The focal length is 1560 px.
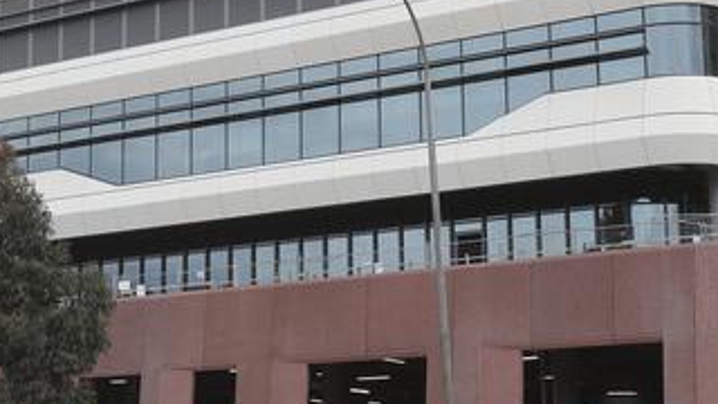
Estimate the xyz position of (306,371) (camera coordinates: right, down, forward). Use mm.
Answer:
(-1532, 4908, 45361)

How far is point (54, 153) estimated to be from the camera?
54787 millimetres

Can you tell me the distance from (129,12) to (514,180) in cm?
1638

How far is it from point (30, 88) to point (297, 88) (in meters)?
11.3

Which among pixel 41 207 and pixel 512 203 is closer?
pixel 41 207

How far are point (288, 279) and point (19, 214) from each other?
674 inches

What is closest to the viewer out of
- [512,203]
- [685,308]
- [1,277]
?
[1,277]

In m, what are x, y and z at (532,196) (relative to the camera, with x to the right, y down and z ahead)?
(5.16, -0.17, 46.44)

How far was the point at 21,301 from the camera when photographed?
32.1 metres

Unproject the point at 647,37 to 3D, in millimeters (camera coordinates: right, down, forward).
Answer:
(8176, -4681, 44367)

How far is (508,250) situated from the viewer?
4609 centimetres

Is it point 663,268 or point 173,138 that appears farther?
point 173,138

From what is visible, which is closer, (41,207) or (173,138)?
(41,207)

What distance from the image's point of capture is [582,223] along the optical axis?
45554 millimetres

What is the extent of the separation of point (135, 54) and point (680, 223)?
20.0 m

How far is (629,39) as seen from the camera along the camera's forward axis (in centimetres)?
4458

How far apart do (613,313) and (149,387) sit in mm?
15155

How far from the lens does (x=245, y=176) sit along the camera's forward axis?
5021 centimetres

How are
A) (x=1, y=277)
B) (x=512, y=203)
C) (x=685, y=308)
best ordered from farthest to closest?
(x=512, y=203)
(x=685, y=308)
(x=1, y=277)

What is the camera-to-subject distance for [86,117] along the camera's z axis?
5413cm

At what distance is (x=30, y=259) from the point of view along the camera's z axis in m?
32.2

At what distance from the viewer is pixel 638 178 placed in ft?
148

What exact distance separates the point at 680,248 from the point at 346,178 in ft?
39.8
